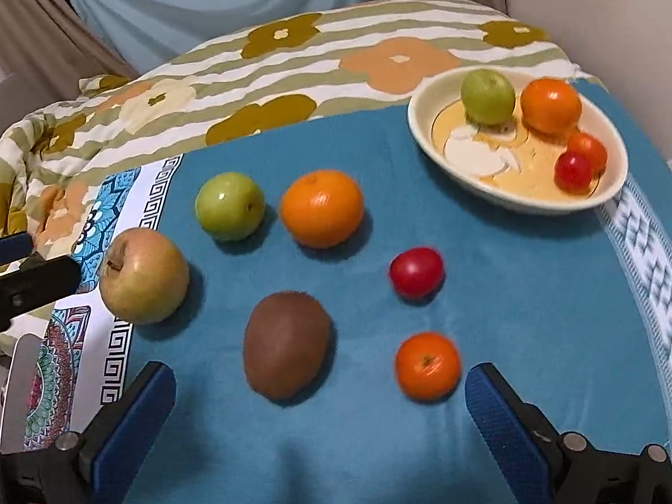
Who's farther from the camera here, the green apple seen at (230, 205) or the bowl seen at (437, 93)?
The bowl lies farther out.
